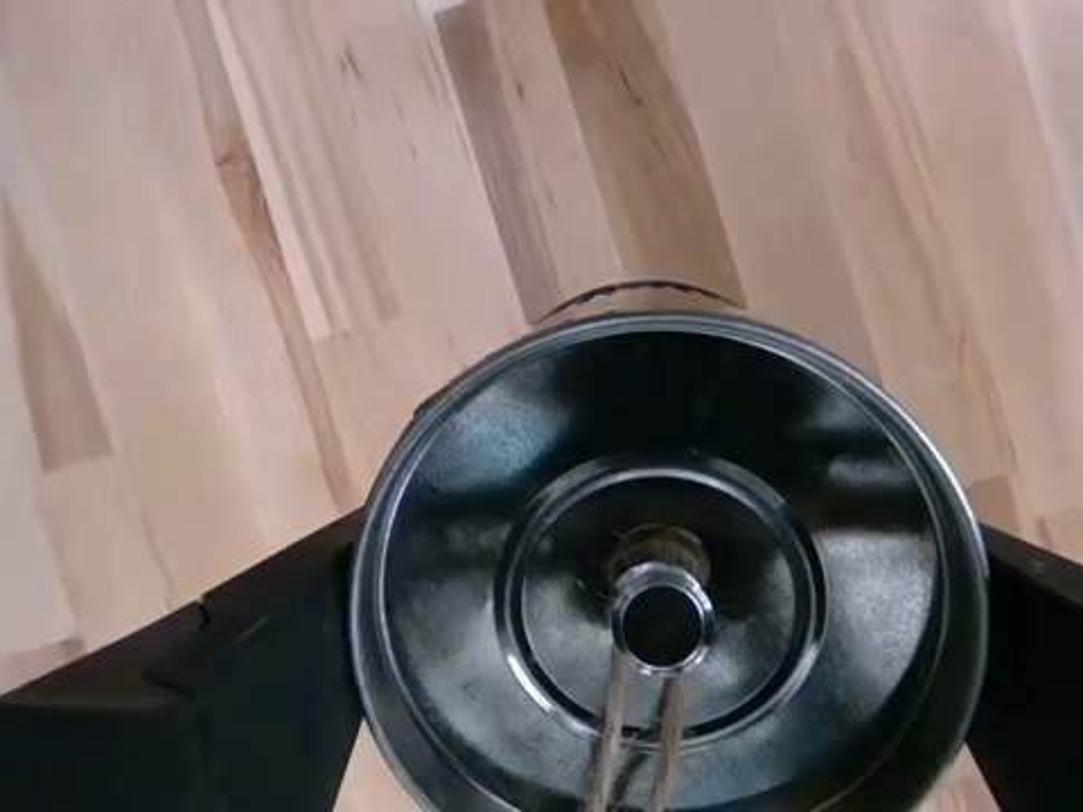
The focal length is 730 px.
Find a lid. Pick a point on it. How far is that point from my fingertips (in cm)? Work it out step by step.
Where the fingertips would meet: pixel (658, 532), depth ≈ 10.9 cm
Lid: pixel (678, 427), depth ≈ 8.4 cm
Ahead = object depth - fingertip depth = 8.4 - 10.9 = -2.5 cm
Right of the fingertips ≈ 0.0 cm
Down from the fingertips ≈ -1.6 cm
Straight-line distance = √(ahead² + right² + down²) = √((-2.5)² + 0.0² + (-1.6)²) = 3.0 cm
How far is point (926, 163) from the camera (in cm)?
30.0
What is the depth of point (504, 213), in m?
0.304
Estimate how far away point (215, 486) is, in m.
0.310
